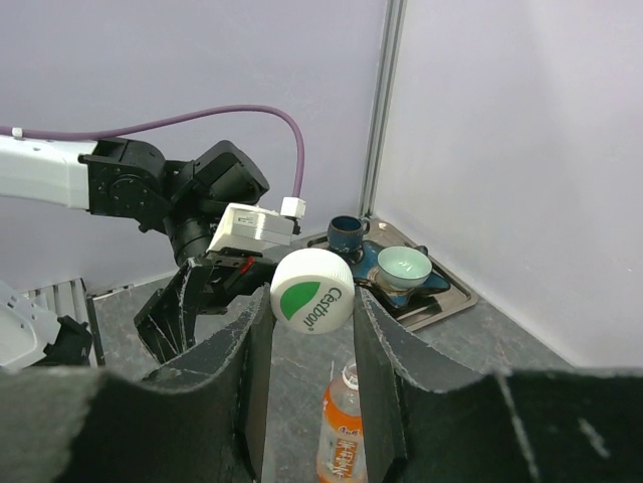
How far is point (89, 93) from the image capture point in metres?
0.64

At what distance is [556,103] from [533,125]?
0.159ft

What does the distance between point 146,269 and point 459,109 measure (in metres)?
0.75

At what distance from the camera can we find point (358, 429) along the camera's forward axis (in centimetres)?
40.4

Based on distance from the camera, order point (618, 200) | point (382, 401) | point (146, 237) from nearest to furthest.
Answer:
point (382, 401) < point (618, 200) < point (146, 237)

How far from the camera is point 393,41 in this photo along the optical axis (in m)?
0.88

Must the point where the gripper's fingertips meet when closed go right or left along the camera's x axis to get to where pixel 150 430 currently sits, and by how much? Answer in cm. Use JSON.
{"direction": "left", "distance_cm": 1.7}

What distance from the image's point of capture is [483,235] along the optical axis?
2.694ft

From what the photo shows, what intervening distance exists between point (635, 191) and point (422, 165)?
0.43 meters

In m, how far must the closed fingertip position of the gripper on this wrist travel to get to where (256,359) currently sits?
0.06

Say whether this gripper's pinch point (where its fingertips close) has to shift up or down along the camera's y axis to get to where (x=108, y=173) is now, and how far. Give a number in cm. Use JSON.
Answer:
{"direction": "up", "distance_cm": 8.3}

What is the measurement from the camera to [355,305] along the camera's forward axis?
0.13 metres

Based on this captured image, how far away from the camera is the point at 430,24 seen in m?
0.80

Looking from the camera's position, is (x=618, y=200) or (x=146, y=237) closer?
(x=618, y=200)

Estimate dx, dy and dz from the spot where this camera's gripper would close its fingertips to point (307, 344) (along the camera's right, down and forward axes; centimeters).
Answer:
(-1.9, 15.9, 54.4)

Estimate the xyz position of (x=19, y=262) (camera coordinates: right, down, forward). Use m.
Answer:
(-0.556, 0.036, 0.719)

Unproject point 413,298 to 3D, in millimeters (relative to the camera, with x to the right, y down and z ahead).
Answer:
(190, 113, 796)

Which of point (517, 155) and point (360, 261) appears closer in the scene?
point (517, 155)

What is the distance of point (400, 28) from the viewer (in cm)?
86.6

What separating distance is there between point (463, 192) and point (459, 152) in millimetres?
85

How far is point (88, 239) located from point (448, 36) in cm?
81.8

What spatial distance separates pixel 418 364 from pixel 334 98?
0.89 meters

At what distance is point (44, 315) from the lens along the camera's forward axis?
0.47 meters

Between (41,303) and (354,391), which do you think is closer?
(354,391)

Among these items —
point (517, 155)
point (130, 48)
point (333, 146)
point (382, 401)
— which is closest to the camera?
point (382, 401)

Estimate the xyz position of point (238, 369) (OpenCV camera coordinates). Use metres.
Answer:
(-0.016, 0.026, 0.079)

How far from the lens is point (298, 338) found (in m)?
0.70
